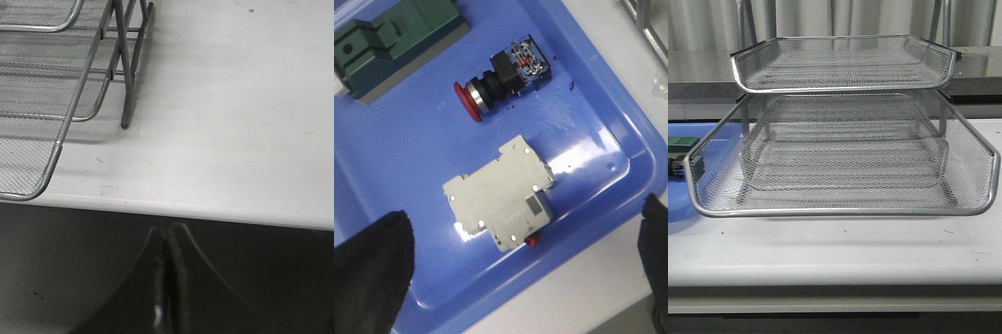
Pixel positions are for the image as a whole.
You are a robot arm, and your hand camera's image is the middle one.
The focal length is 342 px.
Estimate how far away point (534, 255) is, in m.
0.26
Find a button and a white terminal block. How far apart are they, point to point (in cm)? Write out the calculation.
Button: pixel (501, 77), depth ≈ 27.0 cm
White terminal block: pixel (501, 203), depth ≈ 25.3 cm
Offset in the image plane ≈ 9.7 cm
Depth offset = 27.0 - 25.3 = 1.7 cm
Total distance = √(offset in the image plane² + depth offset²) = √(9.7² + 1.7²) = 9.8 cm
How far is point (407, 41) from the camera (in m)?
0.28
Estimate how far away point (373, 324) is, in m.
0.08
